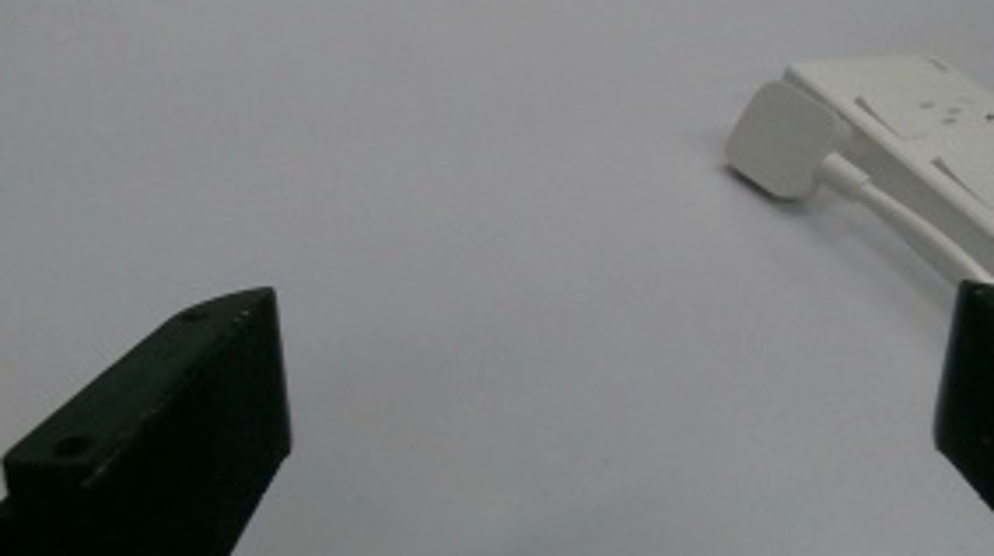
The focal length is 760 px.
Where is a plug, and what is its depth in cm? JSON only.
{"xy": [782, 138], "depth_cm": 27.8}
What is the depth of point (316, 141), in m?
0.277
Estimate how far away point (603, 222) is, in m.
0.263
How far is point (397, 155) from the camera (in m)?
0.277
